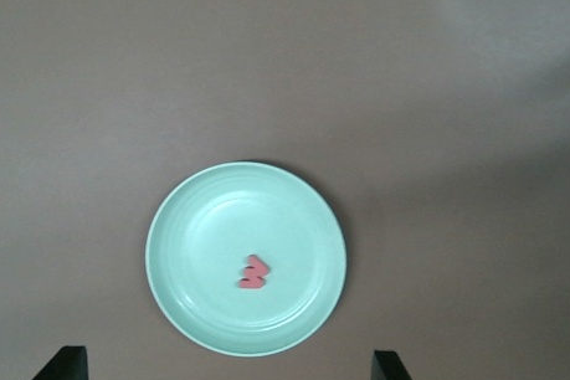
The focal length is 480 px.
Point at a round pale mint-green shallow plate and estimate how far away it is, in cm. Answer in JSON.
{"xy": [236, 302], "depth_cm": 50.5}
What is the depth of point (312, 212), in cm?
47.9
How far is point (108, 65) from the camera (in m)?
0.491
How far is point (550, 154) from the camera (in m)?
0.469
